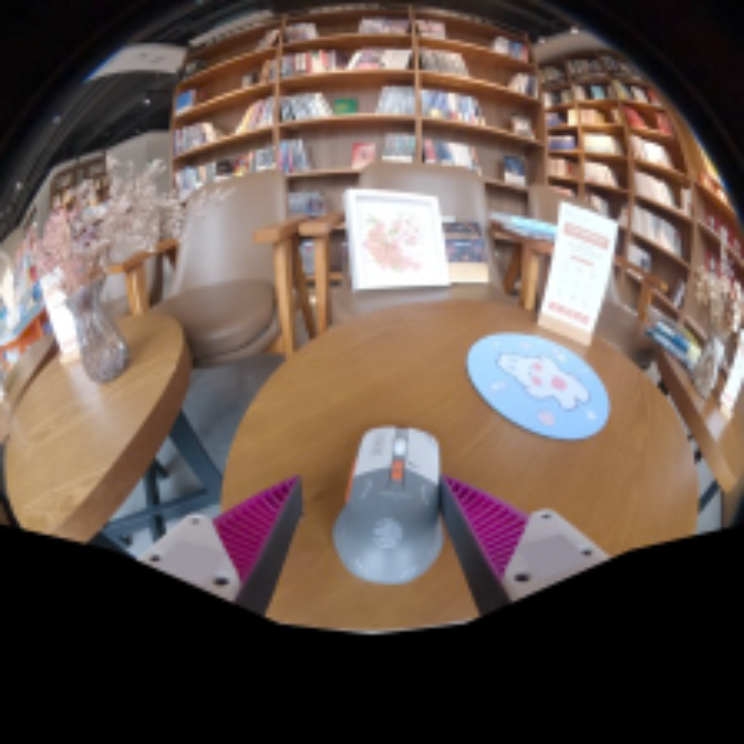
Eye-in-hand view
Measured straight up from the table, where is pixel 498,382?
Relative to the table, the height of pixel 498,382 is 0.0cm.

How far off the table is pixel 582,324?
Measured up from the table, pixel 582,324 is at 3.0cm.

